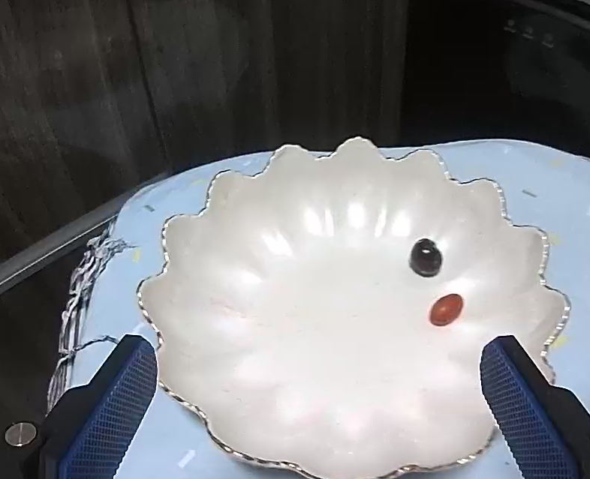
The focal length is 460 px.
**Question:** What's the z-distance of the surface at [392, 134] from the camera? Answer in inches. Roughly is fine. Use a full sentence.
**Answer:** Along the camera's viewing axis, the surface at [392, 134] is 31 in out.

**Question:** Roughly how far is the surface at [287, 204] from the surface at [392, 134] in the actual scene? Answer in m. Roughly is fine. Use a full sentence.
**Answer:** Between the surface at [287, 204] and the surface at [392, 134], the distance is 0.47 m.

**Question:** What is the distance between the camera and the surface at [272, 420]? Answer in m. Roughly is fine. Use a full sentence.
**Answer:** The surface at [272, 420] lies at roughly 0.28 m from the camera.

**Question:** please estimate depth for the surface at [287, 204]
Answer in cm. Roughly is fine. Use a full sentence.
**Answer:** From the lens, the surface at [287, 204] is about 39 cm away.

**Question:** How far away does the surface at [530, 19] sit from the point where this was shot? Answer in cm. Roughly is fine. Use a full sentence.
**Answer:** Seen from the camera, the surface at [530, 19] lies at a depth of 47 cm.

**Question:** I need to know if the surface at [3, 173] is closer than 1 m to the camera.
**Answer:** yes

